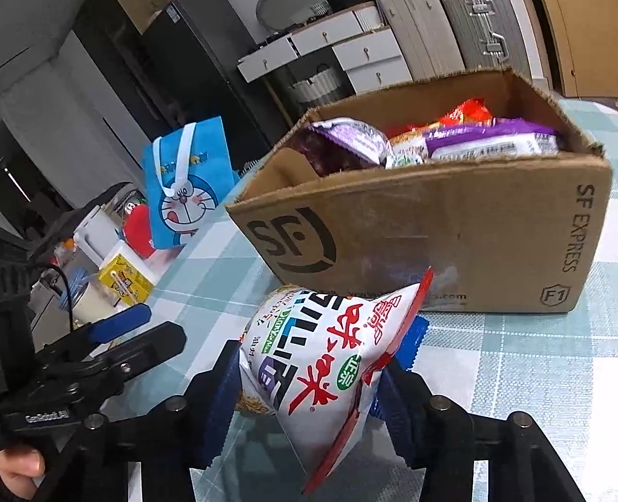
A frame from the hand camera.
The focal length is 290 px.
[request] For this image, determine the depth of point (357, 216). Reply in plain English.
[reply] From where the picture was taken, point (357, 216) is about 14.5 cm away.
[request] Which has the lower depth value, point (254, 288) or point (321, 186)? Reply in plain English.
[reply] Of point (254, 288) and point (321, 186), the camera is closer to point (321, 186).
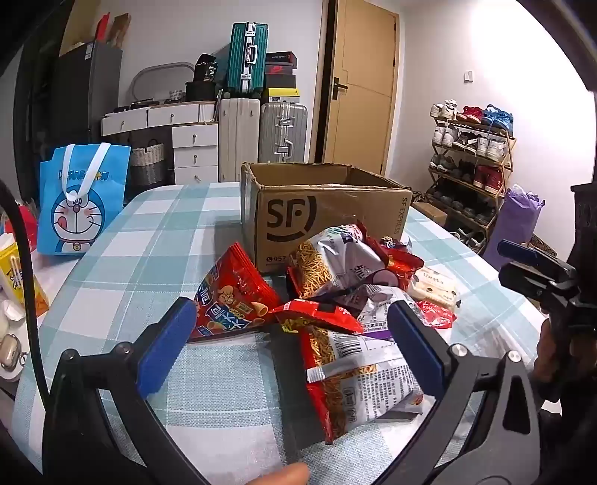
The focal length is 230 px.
[request] For this image, determine the depth of point (161, 262). Reply in plain English.
[reply] From where the picture was taken, point (161, 262) is about 34.5 cm away.
[request] Which has the lower depth value, point (440, 106) or point (369, 157)? Reply in plain English.
[reply] Of point (440, 106) and point (369, 157), the camera is closer to point (440, 106).
